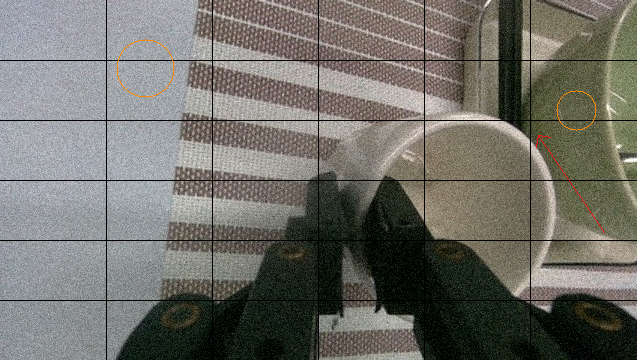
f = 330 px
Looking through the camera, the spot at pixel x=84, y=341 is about twelve centimetres away.
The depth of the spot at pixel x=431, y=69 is eighteen centimetres.
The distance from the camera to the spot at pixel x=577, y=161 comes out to fourteen centimetres.
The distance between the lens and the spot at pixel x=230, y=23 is fourteen centimetres.
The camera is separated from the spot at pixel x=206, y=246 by fourteen centimetres.
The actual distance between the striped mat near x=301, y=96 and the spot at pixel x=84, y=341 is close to thirteen centimetres.
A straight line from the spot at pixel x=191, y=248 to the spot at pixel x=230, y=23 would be ten centimetres long.
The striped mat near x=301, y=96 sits fifteen centimetres from the camera.
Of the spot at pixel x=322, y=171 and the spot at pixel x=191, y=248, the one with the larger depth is the spot at pixel x=322, y=171.
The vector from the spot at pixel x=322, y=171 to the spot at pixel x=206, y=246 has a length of six centimetres.
